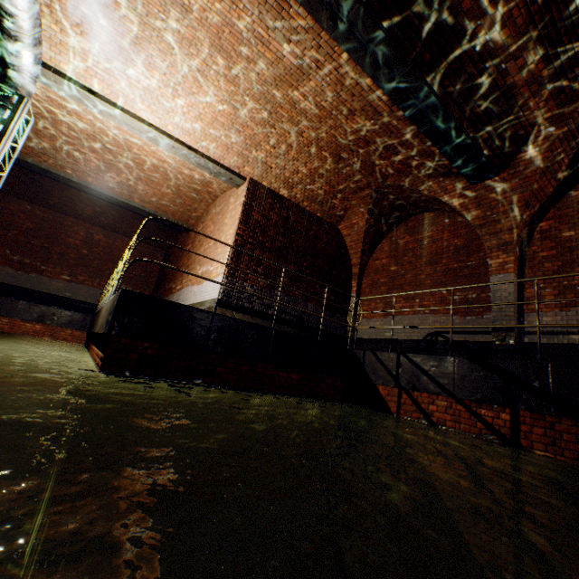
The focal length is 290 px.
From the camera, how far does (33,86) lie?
19.0 ft

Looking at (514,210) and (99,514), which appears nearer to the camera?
(99,514)

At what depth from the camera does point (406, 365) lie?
5.72m

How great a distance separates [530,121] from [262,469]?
8.29 m

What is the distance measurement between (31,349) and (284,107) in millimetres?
12505

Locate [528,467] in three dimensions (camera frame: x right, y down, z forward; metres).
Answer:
(3.26, 2.42, 3.95)

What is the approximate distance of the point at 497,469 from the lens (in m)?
4.20

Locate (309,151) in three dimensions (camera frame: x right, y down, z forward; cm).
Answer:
(53, -359, 754)

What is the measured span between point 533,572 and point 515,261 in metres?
5.61

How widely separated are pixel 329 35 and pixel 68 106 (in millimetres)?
6851

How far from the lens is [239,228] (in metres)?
8.09

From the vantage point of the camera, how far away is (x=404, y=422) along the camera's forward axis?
5.48 m

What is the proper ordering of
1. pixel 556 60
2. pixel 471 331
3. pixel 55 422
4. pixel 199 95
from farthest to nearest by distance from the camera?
pixel 55 422 > pixel 471 331 > pixel 199 95 > pixel 556 60

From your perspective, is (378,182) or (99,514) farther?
(378,182)

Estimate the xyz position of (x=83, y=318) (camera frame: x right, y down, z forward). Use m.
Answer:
(-8.56, 1.22, 12.04)

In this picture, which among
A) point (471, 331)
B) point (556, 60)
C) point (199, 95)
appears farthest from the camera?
point (471, 331)

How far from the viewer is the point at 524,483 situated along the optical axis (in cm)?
393

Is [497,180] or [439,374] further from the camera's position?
[497,180]

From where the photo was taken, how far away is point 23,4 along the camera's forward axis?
4.64m

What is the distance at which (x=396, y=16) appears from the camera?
13.9 feet

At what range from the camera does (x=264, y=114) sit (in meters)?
6.68

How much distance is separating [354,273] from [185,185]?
677cm

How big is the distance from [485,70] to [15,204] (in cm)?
1750
